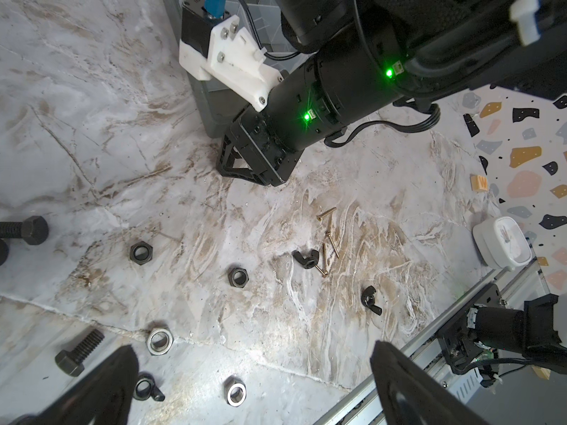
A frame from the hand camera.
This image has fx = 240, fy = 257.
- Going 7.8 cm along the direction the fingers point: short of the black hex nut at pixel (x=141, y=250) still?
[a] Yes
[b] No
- a
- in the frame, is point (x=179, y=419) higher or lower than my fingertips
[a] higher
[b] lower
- b
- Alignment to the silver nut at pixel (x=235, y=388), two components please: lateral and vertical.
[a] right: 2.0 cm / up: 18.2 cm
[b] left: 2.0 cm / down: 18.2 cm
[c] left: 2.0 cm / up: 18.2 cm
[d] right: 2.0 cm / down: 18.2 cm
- b
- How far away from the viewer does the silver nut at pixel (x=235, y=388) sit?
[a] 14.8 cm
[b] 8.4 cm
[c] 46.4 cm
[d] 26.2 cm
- d
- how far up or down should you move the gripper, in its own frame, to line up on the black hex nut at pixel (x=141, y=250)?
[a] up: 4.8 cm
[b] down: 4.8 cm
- b
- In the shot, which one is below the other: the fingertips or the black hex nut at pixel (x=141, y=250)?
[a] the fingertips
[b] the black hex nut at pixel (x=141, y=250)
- a
